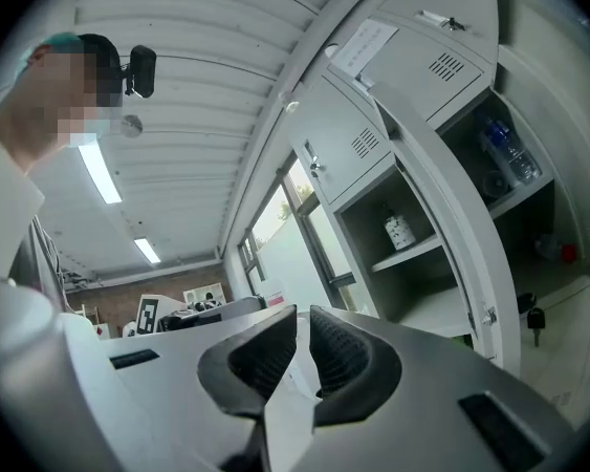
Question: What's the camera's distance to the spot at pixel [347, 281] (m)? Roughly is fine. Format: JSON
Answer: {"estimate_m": 1.4}

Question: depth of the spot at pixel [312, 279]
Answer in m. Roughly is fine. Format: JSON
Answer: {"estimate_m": 1.9}

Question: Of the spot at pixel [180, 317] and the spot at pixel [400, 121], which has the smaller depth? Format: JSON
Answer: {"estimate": "spot at pixel [400, 121]"}

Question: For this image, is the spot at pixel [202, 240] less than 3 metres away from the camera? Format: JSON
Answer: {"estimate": false}

